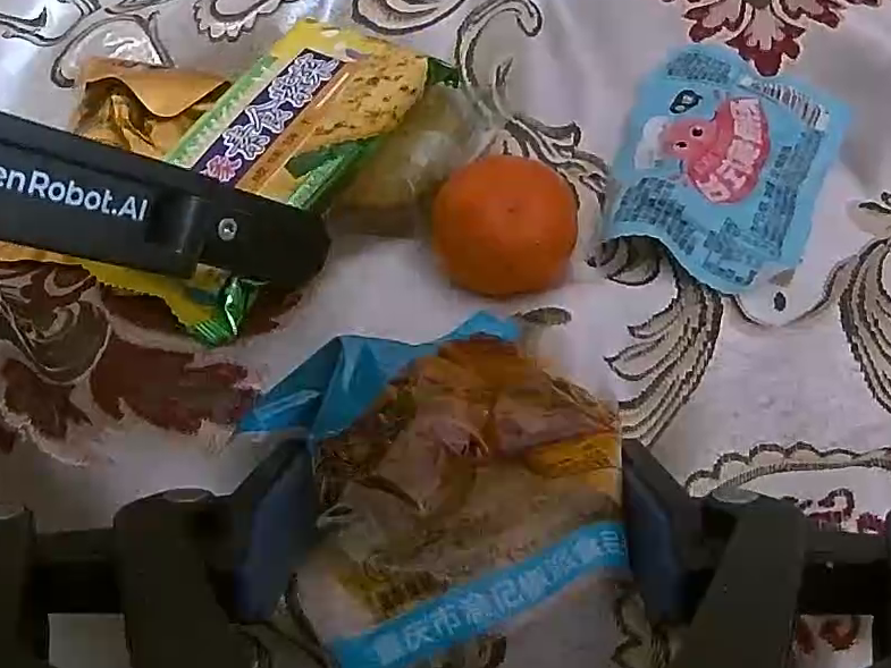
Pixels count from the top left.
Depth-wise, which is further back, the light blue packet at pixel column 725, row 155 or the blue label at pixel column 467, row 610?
The light blue packet.
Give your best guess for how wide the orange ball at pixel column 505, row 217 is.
38 mm.
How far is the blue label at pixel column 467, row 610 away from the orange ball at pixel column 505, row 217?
119 mm.
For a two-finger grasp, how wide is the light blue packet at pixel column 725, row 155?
60 mm.
